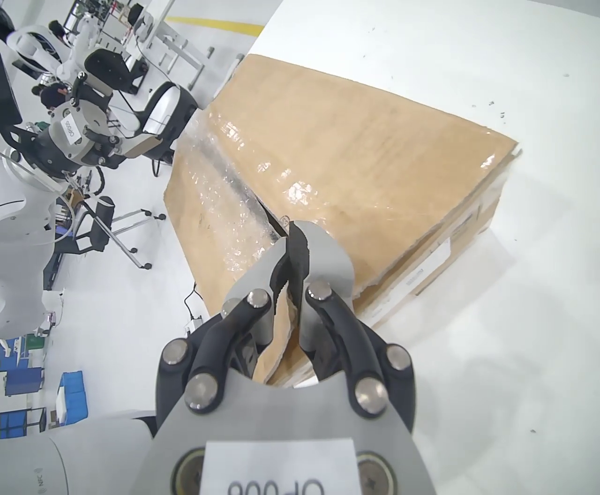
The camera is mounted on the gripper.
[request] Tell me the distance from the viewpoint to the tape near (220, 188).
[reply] ~0.233 m.
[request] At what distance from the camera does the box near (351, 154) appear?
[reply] ~0.151 m.
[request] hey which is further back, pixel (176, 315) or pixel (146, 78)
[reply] Pixel (146, 78).
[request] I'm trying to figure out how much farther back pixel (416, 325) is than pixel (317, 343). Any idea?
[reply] ~0.164 m.
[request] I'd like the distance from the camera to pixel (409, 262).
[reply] ~0.125 m.
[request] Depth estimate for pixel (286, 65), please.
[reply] ~0.218 m.
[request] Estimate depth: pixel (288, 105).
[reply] ~0.201 m.
